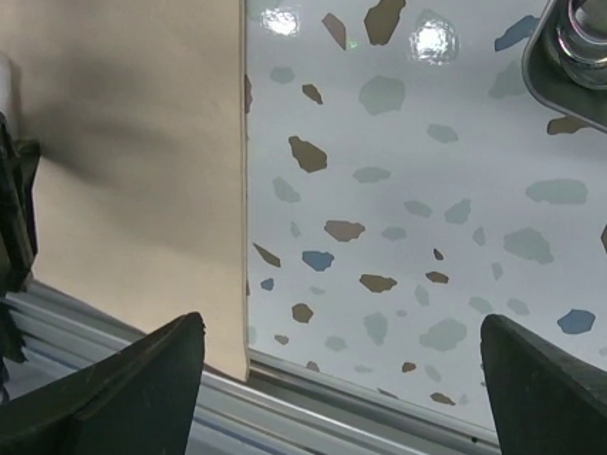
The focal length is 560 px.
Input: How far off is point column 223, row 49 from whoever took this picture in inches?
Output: 9.4 inches
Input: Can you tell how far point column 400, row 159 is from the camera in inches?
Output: 8.8 inches
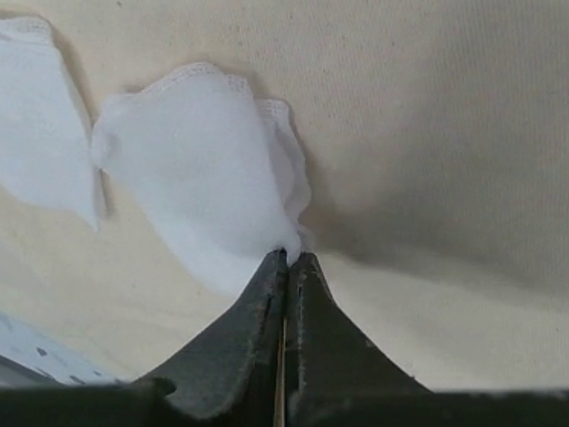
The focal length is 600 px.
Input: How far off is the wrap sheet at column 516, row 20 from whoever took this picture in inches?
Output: 3.5 inches
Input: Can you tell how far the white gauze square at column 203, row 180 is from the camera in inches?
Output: 5.8 inches
